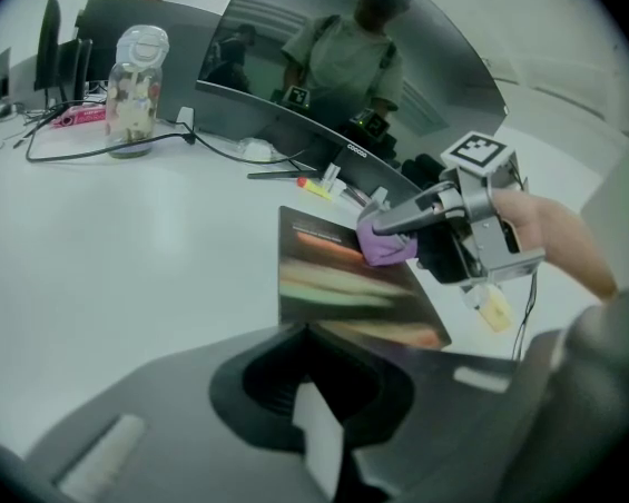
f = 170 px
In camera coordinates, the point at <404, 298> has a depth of twenty-one centimetres.
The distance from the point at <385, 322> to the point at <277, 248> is thirteen centimetres.
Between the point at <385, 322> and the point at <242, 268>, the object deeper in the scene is the point at <385, 322>.
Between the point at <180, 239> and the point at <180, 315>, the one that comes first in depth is the point at <180, 315>.
